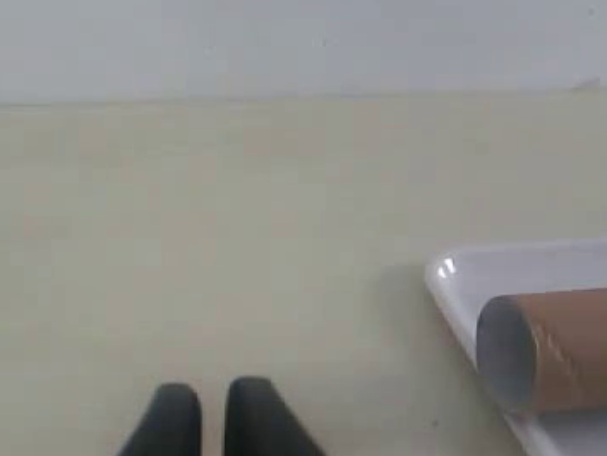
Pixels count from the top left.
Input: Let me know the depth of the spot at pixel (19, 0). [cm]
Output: 62.7 cm
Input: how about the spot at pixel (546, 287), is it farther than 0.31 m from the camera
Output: yep
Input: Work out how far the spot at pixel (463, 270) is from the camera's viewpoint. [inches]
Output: 18.8 in
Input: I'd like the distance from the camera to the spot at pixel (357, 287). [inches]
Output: 18.4 in
